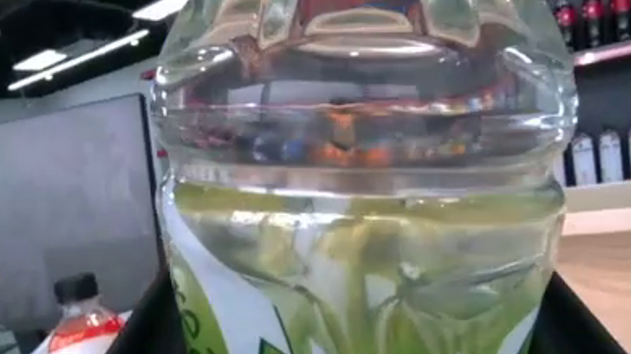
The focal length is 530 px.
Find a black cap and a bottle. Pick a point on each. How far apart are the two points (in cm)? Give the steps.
Black cap: at (76, 288), depth ≈ 39.5 cm
Bottle: at (88, 328), depth ≈ 38.4 cm
Offset in the image plane ≈ 3.1 cm
Depth offset = 39.5 − 38.4 = 1.1 cm
Straight-line distance = √(offset in the image plane² + depth offset²) = √(3.1² + 1.1²) = 3.3 cm
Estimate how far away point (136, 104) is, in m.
0.687
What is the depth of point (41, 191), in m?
0.735
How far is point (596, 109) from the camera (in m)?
1.720
